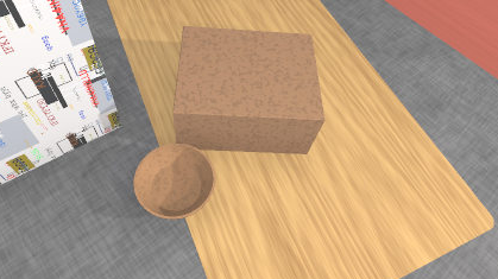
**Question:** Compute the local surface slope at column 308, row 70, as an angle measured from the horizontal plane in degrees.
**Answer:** Approx. 0°.

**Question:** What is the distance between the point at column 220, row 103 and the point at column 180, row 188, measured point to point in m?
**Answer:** Approx. 0.10 meters.

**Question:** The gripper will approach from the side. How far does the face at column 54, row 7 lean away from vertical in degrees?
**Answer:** Approx. 0°.

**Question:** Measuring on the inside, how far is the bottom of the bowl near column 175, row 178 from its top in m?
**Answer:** Approx. 0.02 meters.

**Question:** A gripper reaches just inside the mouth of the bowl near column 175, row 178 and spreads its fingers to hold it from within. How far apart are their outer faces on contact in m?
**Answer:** Approx. 0.08 meters.

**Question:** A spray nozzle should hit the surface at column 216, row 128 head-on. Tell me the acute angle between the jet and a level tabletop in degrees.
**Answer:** Approx. 0°.

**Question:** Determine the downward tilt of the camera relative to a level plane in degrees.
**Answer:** Approx. 60°.

